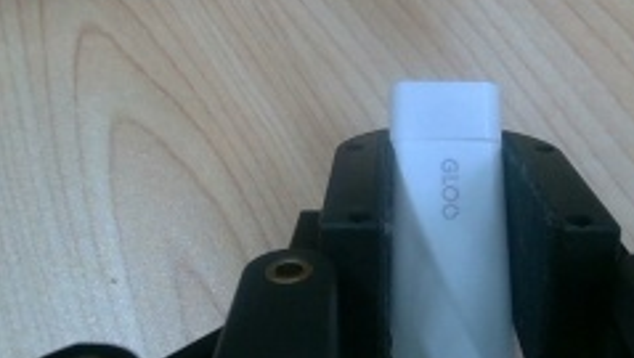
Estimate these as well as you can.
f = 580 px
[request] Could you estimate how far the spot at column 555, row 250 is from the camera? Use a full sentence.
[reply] The spot at column 555, row 250 is at a depth of 7.1 centimeters.
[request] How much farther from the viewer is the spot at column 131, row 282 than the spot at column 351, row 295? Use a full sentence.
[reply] The front-to-back separation from the spot at column 351, row 295 back to the spot at column 131, row 282 is 4.7 centimeters.
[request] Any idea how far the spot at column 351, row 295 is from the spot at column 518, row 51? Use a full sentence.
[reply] The spot at column 518, row 51 lies at a distance from the spot at column 351, row 295 of about 9.2 centimeters.
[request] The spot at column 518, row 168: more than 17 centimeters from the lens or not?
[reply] no
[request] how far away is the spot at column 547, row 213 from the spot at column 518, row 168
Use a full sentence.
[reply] Measured point to point, the spot at column 518, row 168 and the spot at column 547, row 213 are 1.5 centimeters apart.
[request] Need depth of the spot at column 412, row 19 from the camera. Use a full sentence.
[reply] The depth of the spot at column 412, row 19 is 14.6 centimeters.
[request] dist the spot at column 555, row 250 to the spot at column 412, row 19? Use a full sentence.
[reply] The straight-line distance between the spot at column 555, row 250 and the spot at column 412, row 19 is 9.1 centimeters.
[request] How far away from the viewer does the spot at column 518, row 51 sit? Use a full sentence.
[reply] From the lens, the spot at column 518, row 51 is about 14.1 centimeters away.
